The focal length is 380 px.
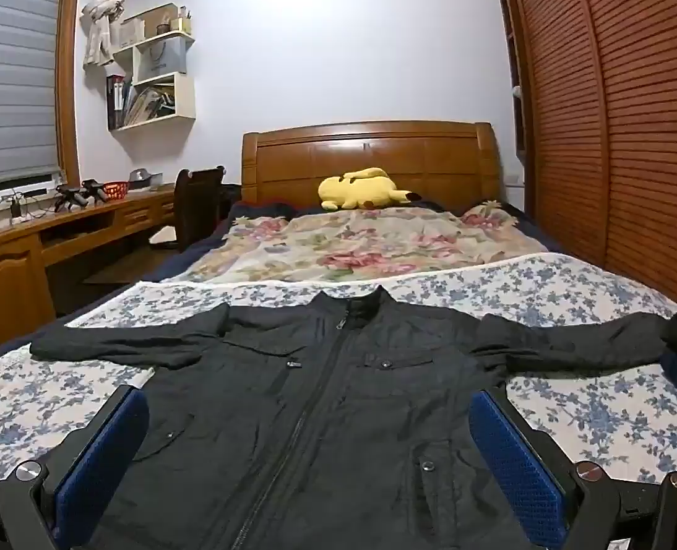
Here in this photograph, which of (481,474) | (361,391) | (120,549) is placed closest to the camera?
(120,549)

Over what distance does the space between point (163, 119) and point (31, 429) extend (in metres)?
1.950

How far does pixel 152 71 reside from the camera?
1806 millimetres

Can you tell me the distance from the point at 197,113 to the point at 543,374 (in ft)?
7.310

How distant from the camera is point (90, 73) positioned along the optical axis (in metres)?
1.629

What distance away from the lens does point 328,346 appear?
0.637m

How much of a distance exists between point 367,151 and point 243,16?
1.136 m

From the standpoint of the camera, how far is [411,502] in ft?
0.986

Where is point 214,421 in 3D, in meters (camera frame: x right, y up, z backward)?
(-0.151, -0.182, -0.430)

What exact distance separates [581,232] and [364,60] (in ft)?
4.765

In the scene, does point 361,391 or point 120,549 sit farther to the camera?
point 361,391

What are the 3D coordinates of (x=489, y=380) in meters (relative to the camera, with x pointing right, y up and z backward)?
(0.206, -0.141, -0.474)

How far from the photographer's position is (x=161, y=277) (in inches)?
43.55

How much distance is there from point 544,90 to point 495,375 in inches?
54.96

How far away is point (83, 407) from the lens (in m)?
0.451

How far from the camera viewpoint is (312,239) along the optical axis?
1.518 metres

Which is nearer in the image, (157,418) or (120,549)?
(120,549)

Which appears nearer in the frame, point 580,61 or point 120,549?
point 120,549

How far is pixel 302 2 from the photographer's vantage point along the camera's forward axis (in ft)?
5.907

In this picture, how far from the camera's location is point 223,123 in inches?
80.88

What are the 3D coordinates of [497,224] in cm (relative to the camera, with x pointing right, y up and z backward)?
(69.4, 22.0, -155.8)

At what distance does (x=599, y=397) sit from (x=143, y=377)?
688 millimetres

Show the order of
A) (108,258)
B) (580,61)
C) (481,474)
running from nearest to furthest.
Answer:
(481,474)
(580,61)
(108,258)
